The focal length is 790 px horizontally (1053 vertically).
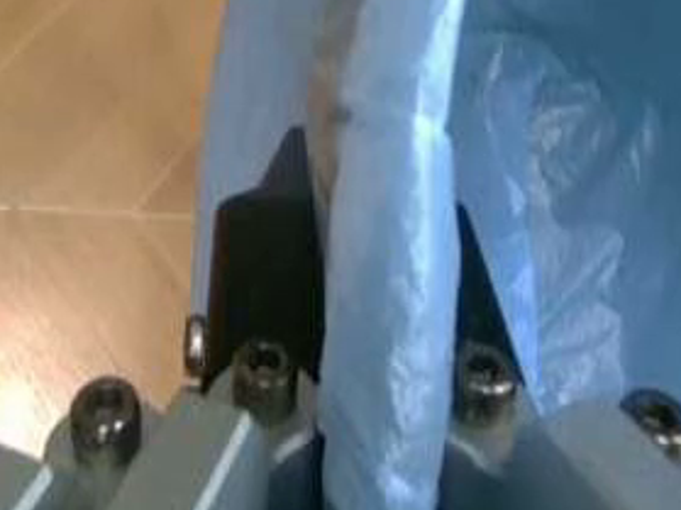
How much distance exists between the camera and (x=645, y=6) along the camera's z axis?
0.23 metres

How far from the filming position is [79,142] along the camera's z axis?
2.016ft

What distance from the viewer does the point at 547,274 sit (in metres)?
0.25

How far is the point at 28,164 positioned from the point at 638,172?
48.8 centimetres

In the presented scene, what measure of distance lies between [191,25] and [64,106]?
120mm

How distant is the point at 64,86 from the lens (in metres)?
0.62

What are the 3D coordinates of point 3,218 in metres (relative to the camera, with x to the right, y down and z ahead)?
(-0.258, -0.021, 0.587)

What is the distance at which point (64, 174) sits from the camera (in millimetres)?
606

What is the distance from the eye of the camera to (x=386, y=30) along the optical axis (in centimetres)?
9.5

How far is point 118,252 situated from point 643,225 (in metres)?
0.45

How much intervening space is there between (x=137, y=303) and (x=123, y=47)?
164 millimetres

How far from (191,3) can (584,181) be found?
19.12 inches

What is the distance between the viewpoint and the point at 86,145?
616 mm

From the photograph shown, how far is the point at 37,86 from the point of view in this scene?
0.61 meters

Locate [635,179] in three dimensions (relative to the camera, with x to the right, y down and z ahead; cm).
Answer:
(8.9, -1.8, 24.7)

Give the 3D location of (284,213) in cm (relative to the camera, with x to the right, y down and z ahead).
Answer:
(-0.8, -0.5, 11.4)

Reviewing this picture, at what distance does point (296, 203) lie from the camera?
116 millimetres

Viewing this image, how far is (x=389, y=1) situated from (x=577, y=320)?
169 mm
